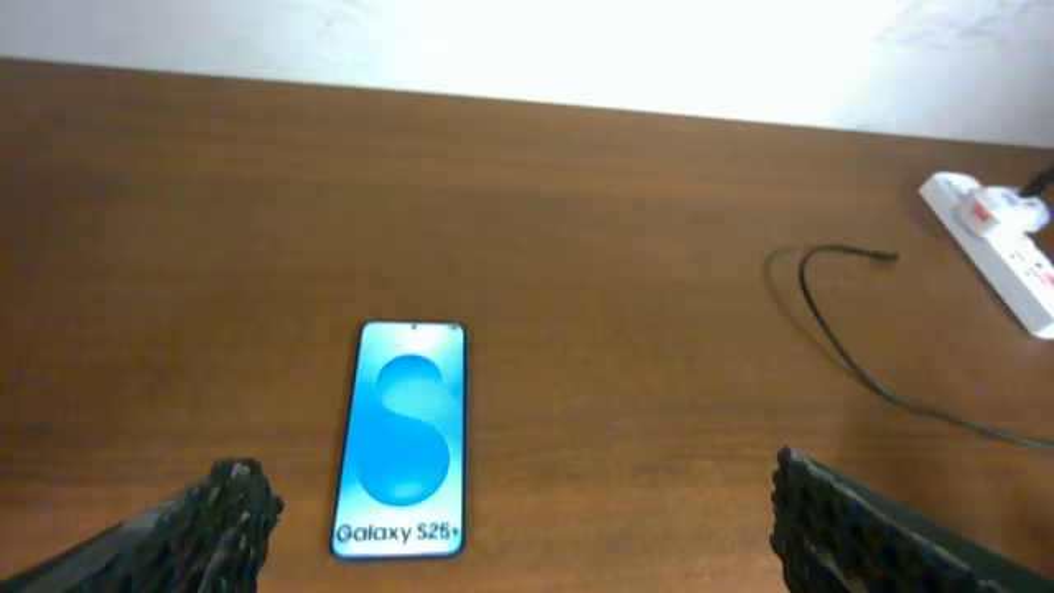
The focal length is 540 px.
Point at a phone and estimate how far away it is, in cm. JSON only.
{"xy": [401, 491], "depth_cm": 31.7}
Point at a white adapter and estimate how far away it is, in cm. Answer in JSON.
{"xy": [990, 216], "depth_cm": 51.9}
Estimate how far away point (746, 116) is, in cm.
63.4
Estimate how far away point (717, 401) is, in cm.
39.9
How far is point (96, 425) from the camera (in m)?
0.320
